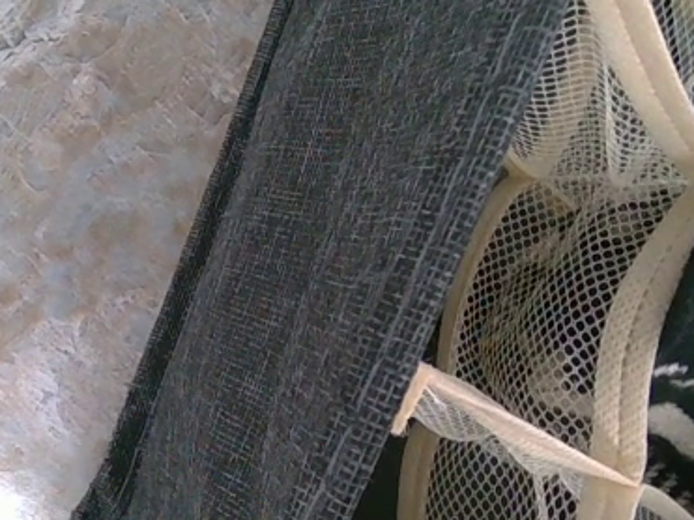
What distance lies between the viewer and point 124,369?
6.05 inches

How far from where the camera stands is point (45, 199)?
0.142 metres

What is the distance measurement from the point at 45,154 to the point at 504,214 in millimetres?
101

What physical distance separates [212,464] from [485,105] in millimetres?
64

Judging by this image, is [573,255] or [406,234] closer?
[406,234]

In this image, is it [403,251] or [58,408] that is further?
[58,408]

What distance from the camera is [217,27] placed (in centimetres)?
16.0

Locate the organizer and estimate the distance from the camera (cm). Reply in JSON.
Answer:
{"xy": [614, 378], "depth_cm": 13.8}

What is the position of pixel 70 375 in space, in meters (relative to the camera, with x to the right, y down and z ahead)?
(-0.058, 0.024, 0.147)

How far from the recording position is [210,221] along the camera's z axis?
0.157 metres

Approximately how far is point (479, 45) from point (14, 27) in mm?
95

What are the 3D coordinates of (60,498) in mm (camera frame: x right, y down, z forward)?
(-61, 51, 148)

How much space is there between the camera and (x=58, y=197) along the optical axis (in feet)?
0.472

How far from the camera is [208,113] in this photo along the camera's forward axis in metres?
0.160

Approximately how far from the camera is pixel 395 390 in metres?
0.076

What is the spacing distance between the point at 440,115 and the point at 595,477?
0.078 metres

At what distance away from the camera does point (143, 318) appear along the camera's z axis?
6.10 inches

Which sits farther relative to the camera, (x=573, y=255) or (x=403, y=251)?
(x=573, y=255)
